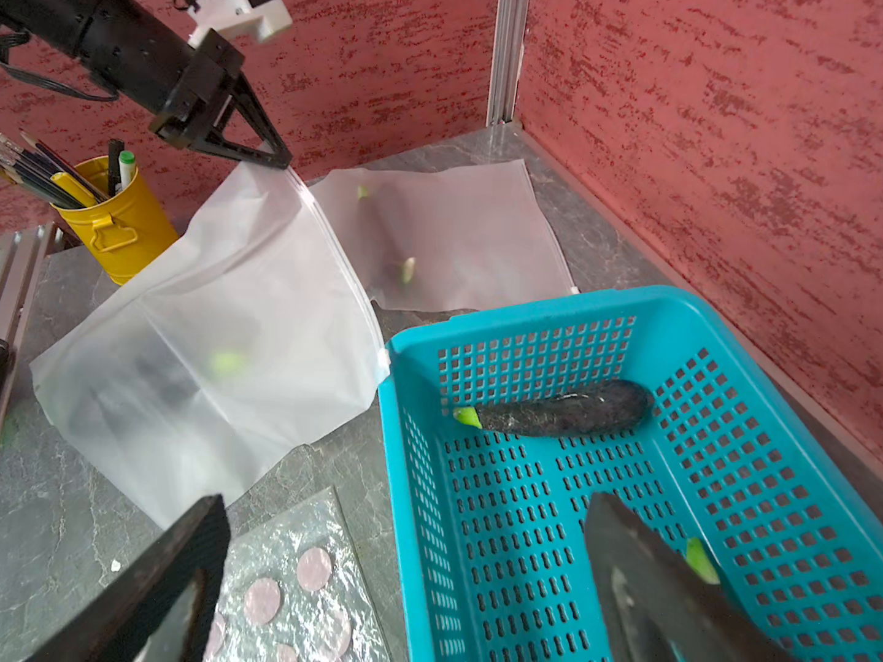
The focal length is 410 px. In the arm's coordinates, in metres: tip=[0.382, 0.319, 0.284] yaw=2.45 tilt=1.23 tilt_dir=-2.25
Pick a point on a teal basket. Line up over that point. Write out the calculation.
Teal basket: at (725, 473)
Going straight down, the gripper lands at: (417, 625)
Offset right in the image ≈ 0.225 m
Offset up in the image ≈ 0.088 m
Image right, in the arm's axes = (cos(yaw), sin(yaw)) = (cos(2.45), sin(2.45)) = (-0.770, 0.638)
Image up, in the arm's axes = (-sin(yaw), cos(yaw)) = (-0.638, -0.770)
Move = offset right × image right + offset up × image up = 0.225 × (-0.770, 0.638) + 0.088 × (-0.638, -0.770) = (-0.229, 0.076) m
Goal = tip + move = (0.382, 0.319) + (-0.229, 0.076) = (0.153, 0.395) m
Distance to move = √((-0.229)² + 0.076²) = 0.241 m
Lined up before the move (within 0.02 m)? 0.241 ≥ 0.02, so no
